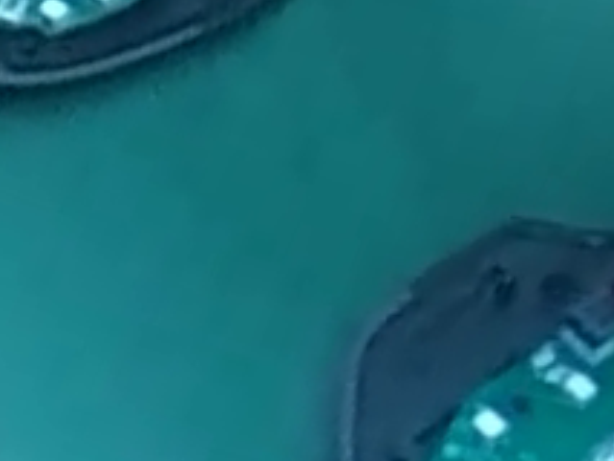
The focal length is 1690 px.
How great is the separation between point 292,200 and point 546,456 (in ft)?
0.179

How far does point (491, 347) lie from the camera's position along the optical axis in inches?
8.94

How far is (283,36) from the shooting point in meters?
0.269

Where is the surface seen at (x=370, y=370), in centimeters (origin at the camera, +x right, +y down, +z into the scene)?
(0.8, 1.9, 22.6)

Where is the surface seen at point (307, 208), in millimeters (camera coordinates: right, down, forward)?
(0, -3, 245)

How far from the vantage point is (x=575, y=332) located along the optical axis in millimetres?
224

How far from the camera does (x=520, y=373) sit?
0.223 metres

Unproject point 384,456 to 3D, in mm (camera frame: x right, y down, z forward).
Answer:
(10, 29, 218)

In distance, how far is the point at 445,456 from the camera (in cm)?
21.5

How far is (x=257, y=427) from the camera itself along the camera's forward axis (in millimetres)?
230

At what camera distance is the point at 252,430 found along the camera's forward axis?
23.1cm

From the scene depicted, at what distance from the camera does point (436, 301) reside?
9.26 inches

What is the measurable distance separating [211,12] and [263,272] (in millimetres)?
47

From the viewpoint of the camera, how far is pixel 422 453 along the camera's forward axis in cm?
21.7
